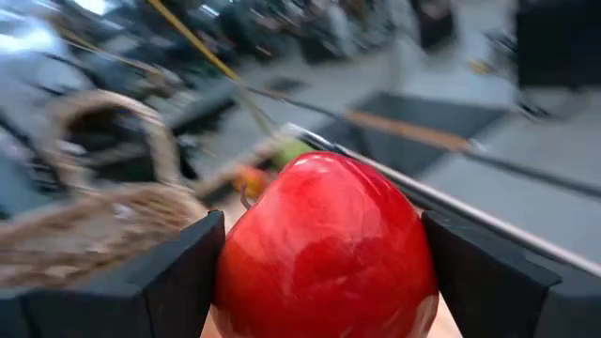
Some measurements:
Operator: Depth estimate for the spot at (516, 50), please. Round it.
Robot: 201 cm.
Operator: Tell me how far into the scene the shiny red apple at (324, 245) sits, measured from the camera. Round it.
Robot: Close to 8 cm.
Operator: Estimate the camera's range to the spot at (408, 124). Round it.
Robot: It's roughly 239 cm from the lens.
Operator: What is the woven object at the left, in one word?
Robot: Basket
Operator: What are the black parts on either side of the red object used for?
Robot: They are used to grip and hold objects.
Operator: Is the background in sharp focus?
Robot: No, the background is very blurry.
